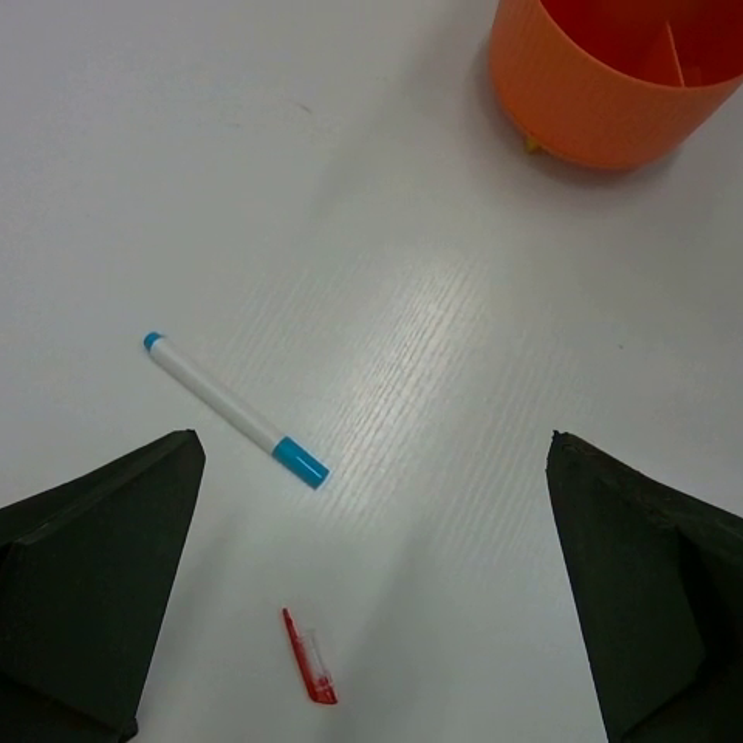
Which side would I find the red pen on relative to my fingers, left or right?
Confirmed: left.
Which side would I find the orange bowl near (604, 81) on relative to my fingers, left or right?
Confirmed: right.
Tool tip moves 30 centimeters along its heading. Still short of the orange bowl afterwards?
No.
